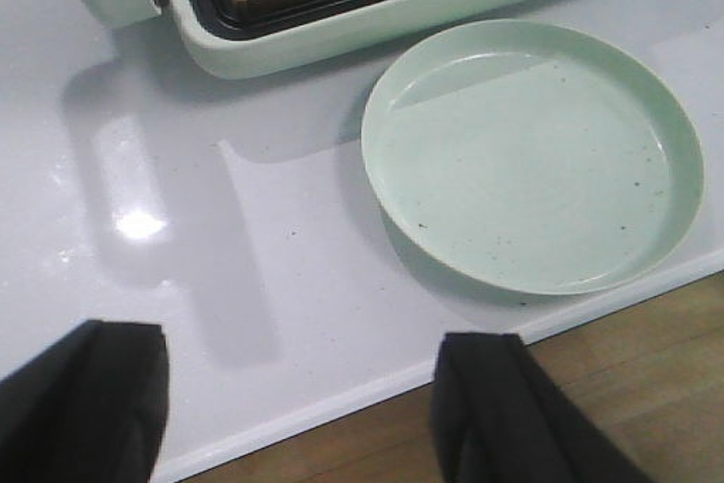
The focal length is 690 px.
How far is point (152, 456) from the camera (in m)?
0.107
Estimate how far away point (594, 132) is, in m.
0.410
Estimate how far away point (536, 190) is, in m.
0.391
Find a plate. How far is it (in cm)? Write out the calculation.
Location: (529, 153)
Opposite edges: (365, 115), (700, 199)
Size in pixels = √((700 - 365)² + (199 - 115)²) = 345 px
Real size ≈ 18.5 cm
Distance from the camera = focal length × real size / size in pixels = 690 × 18.5 / 345 = 37.0 cm
